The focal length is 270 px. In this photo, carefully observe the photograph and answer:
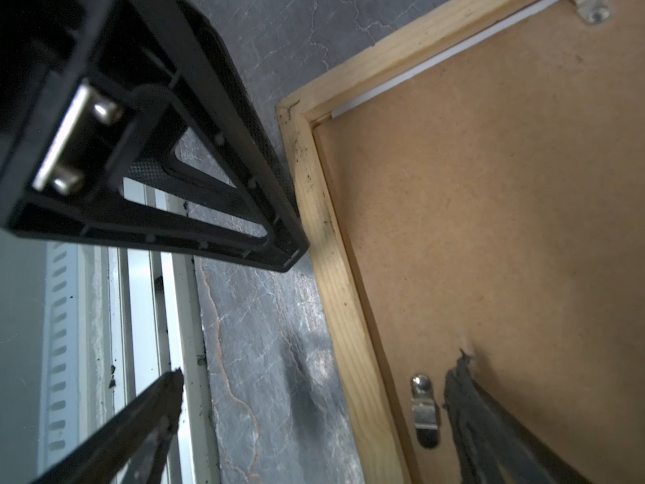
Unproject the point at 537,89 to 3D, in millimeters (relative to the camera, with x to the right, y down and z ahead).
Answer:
(83, -56, 108)

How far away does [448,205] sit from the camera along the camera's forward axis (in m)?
0.113

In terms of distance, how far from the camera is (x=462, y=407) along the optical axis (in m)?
0.087

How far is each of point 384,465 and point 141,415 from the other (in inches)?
3.17

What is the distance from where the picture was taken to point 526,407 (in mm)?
95

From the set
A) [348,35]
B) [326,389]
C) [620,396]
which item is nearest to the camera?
[620,396]

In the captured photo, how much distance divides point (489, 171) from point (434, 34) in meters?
0.062

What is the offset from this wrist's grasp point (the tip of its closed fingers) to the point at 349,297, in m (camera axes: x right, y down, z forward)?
(0.016, -0.026, 0.016)

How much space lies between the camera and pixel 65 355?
189 millimetres

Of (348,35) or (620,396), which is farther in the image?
(348,35)

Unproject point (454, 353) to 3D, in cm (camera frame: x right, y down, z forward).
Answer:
(4.8, 3.8, 10.4)

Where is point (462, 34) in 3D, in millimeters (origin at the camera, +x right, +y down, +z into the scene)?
(60, -83, 117)

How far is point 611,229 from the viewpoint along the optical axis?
0.307ft

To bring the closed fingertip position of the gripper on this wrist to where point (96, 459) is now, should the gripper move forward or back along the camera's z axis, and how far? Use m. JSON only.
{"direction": "back", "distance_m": 0.038}

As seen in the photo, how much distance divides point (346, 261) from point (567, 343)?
0.254 feet

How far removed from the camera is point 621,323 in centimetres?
9.0

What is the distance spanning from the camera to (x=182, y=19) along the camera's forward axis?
2.39 inches

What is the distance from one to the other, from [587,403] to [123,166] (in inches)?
6.10

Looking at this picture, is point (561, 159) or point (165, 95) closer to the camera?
point (165, 95)

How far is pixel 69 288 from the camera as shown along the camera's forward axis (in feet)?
0.650

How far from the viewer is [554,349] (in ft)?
0.311

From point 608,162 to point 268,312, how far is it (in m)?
0.148

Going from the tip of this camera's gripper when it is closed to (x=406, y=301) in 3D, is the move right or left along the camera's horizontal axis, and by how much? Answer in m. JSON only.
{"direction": "right", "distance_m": 0.039}

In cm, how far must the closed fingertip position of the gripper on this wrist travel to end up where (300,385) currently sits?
4.2

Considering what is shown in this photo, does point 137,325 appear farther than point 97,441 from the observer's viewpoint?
Yes

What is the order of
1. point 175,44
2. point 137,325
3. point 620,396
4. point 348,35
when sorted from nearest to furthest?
point 175,44 → point 620,396 → point 348,35 → point 137,325

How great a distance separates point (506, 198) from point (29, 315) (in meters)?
0.330
